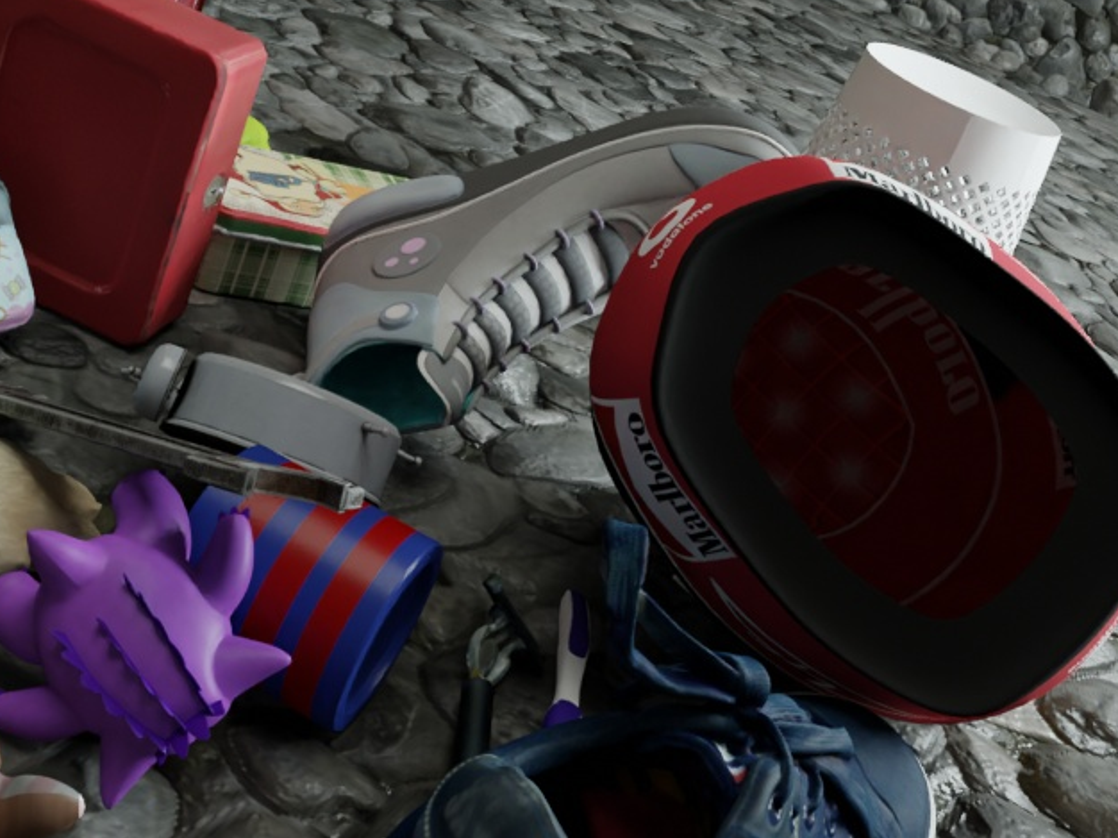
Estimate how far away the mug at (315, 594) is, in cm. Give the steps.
Opposite edges: (194, 548), (442, 549)
True size across the view ≈ 9.1 cm
Size in the image = √((442 - 194)² + (549 - 548)²) = 248 px
Focal length ≈ 1640 px
Distance = focal length · true size / size in the image = 1640 · 9.1 / 248 = 60.2 cm
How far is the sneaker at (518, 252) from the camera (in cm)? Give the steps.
Opposite edges: (337, 395), (716, 108)
True size across the view ≈ 22.5 cm
Size in the image = √((716 - 337)² + (395 - 108)²) = 475 px
Distance = focal length · true size / size in the image = 1640 · 22.5 / 475 = 77.7 cm
